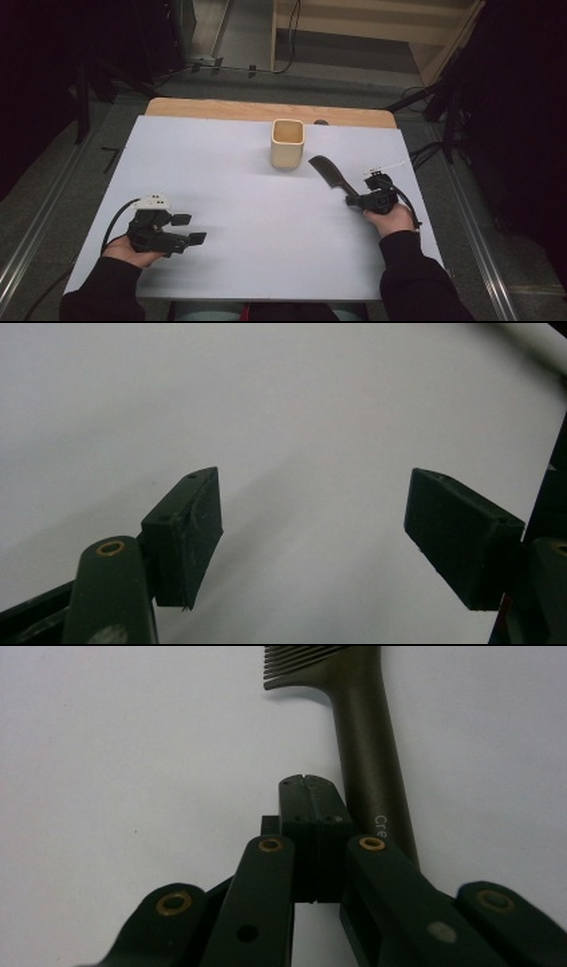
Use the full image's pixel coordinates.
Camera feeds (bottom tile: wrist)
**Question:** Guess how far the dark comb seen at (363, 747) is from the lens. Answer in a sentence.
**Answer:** Along the camera's viewing axis, the dark comb seen at (363, 747) is 3.8 in out.

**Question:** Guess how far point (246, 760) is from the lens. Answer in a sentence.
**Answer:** Along the camera's viewing axis, point (246, 760) is 4.8 in out.

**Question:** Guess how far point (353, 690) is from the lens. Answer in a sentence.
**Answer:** Along the camera's viewing axis, point (353, 690) is 4.0 in out.

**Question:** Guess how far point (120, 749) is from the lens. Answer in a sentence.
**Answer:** Along the camera's viewing axis, point (120, 749) is 5.7 in out.

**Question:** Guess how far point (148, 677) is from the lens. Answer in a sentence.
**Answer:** Along the camera's viewing axis, point (148, 677) is 5.8 in out.

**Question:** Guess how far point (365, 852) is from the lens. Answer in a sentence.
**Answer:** Along the camera's viewing axis, point (365, 852) is 2.7 in out.

